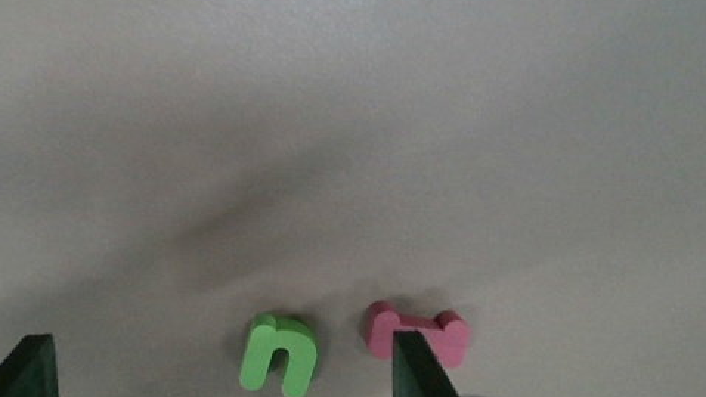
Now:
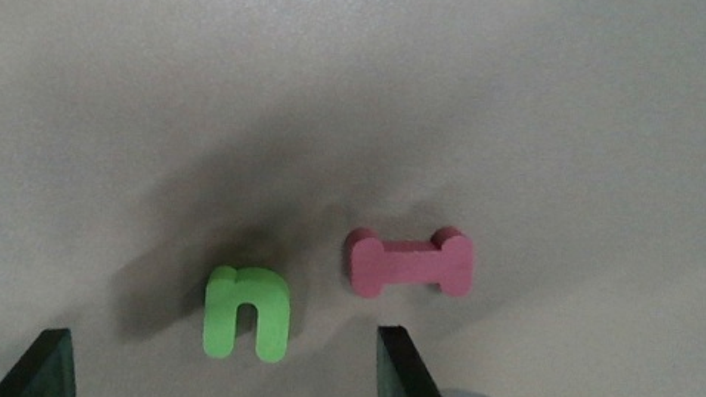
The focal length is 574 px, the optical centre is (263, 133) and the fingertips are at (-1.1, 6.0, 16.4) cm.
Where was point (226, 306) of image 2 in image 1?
[265, 348]
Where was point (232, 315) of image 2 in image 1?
[268, 356]
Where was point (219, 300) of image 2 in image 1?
[260, 342]
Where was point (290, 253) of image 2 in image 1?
[320, 313]
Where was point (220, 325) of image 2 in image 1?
[257, 363]
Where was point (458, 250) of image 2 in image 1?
[457, 332]
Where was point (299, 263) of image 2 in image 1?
[327, 323]
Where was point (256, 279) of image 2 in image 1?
[292, 330]
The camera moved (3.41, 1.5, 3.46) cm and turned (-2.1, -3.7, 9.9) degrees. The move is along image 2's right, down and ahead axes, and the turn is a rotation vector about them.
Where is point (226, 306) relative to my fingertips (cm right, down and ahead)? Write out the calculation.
Same point in image 1: (265, 348)
Lens distortion: small
Without the rotation = (265, 348) rotated by (2.1, 3.7, -9.9) degrees = (337, 319)
Parallax in x = 337 - 226 = 111 px
Pixels from centre = 337 - 263 = 74 px
Depth = (focal length * move right - pixels from centre * move ahead) / parallax = (574 * 3.41 - 74 * 3.46) / 111 = (1957.34 - 256.04) / 111 = 1701.3 / 111 = 15.3 cm
Right of the camera = (x - centre x) * depth / focal length = (226 - 263) * 15.3 / 574 = -1.0 cm
Down from the camera = (y - centre y) * depth / focal length = (306 - 133) * 15.3 / 574 = 4.6 cm
From the fingertips = (right, down, depth) - fingertips = (-1.0, 4.6, 15.3) - (-1.1, 6.0, 16.4) = (0.1, -1.4, -1.1) cm
Between the fingers? maybe
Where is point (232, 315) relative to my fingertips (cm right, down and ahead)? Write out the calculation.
Same point in image 1: (268, 356)
Lens distortion: small
Without the rotation = (268, 356) rotated by (2.1, 3.7, -9.9) degrees = (341, 326)
Parallax in x = 341 - 232 = 109 px
Pixels from centre = 341 - 263 = 78 px
Depth = (focal length * move right - pixels from centre * move ahead) / parallax = (574 * 3.41 - 78 * 3.46) / 109 = (1957.34 - 269.88) / 109 = 1687.46 / 109 = 15.5 cm
Right of the camera = (x - centre x) * depth / focal length = (232 - 263) * 15.5 / 574 = -0.8 cm
Down from the camera = (y - centre y) * depth / focal length = (315 - 133) * 15.5 / 574 = 4.9 cm
From the fingertips = (right, down, depth) - fingertips = (-0.8, 4.9, 15.5) - (-1.1, 6.0, 16.4) = (0.3, -1.1, -0.9) cm
Between the fingers? maybe
